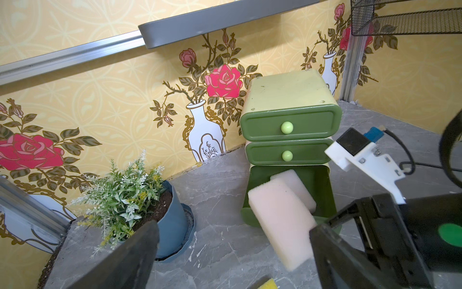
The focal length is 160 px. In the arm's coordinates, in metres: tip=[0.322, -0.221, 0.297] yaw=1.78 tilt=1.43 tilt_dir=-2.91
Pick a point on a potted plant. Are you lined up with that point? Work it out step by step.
Potted plant: at (130, 197)
Where the gripper would land if it went straight down: below the image
Offset right in the image ≈ -0.210 m
Offset up in the image ≈ 0.137 m
Image right, in the arm's axes = (cos(yaw), sin(yaw)) = (cos(1.78), sin(1.78)) = (-0.208, 0.978)
Image up, in the arm's axes = (-sin(yaw), cos(yaw)) = (-0.978, -0.208)
Move = offset right * image right + offset up * image up = -0.210 * (-0.208, 0.978) + 0.137 * (-0.978, -0.208) = (-0.090, -0.234) m
New position = tip + move = (0.322, -0.221) + (-0.090, -0.234) = (0.232, -0.455) m
Distance to move = sqrt((-0.090)^2 + (-0.234)^2) = 0.251 m
Lined up (within 0.02 m)? 0.251 >= 0.02, so no
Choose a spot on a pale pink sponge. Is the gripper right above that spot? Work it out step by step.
Pale pink sponge: at (286, 220)
Where the gripper would land if it went straight down: below the image
Offset right in the image ≈ 0.053 m
Offset up in the image ≈ 0.080 m
Image right, in the arm's axes = (cos(yaw), sin(yaw)) = (cos(1.78), sin(1.78)) = (-0.208, 0.978)
Image up, in the arm's axes = (-sin(yaw), cos(yaw)) = (-0.978, -0.208)
Move = offset right * image right + offset up * image up = 0.053 * (-0.208, 0.978) + 0.080 * (-0.978, -0.208) = (-0.089, 0.035) m
New position = tip + move = (0.322, -0.221) + (-0.089, 0.035) = (0.233, -0.186) m
Distance to move = sqrt((-0.089)^2 + 0.035^2) = 0.096 m
Lined up (within 0.02 m)? 0.096 >= 0.02, so no
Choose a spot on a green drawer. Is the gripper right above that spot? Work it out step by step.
Green drawer: at (263, 153)
Where the gripper would land if it went straight down: below the image
Offset right in the image ≈ 0.044 m
Offset up in the image ≈ 0.232 m
Image right, in the arm's axes = (cos(yaw), sin(yaw)) = (cos(1.78), sin(1.78)) = (-0.208, 0.978)
Image up, in the arm's axes = (-sin(yaw), cos(yaw)) = (-0.978, -0.208)
Move = offset right * image right + offset up * image up = 0.044 * (-0.208, 0.978) + 0.232 * (-0.978, -0.208) = (-0.236, -0.005) m
New position = tip + move = (0.322, -0.221) + (-0.236, -0.005) = (0.086, -0.226) m
Distance to move = sqrt((-0.236)^2 + (-0.005)^2) = 0.236 m
Lined up (within 0.02 m)? 0.236 >= 0.02, so no
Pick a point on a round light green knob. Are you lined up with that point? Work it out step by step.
Round light green knob: at (287, 127)
Where the gripper would land if it went straight down: below the image
Offset right in the image ≈ 0.092 m
Offset up in the image ≈ 0.215 m
Image right, in the arm's axes = (cos(yaw), sin(yaw)) = (cos(1.78), sin(1.78)) = (-0.208, 0.978)
Image up, in the arm's axes = (-sin(yaw), cos(yaw)) = (-0.978, -0.208)
Move = offset right * image right + offset up * image up = 0.092 * (-0.208, 0.978) + 0.215 * (-0.978, -0.208) = (-0.229, 0.045) m
New position = tip + move = (0.322, -0.221) + (-0.229, 0.045) = (0.093, -0.176) m
Distance to move = sqrt((-0.229)^2 + 0.045^2) = 0.233 m
Lined up (within 0.02 m)? 0.233 >= 0.02, so no
